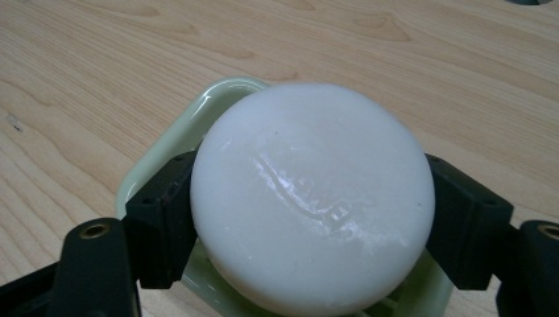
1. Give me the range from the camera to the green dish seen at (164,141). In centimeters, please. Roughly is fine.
12 centimeters
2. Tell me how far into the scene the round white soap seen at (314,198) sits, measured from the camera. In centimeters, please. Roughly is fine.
7 centimeters
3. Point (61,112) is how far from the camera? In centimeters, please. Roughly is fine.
17 centimeters
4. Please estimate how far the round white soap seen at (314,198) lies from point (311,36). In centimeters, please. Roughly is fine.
15 centimeters
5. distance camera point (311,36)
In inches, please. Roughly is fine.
7 inches
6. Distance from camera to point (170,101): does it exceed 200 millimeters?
Nope
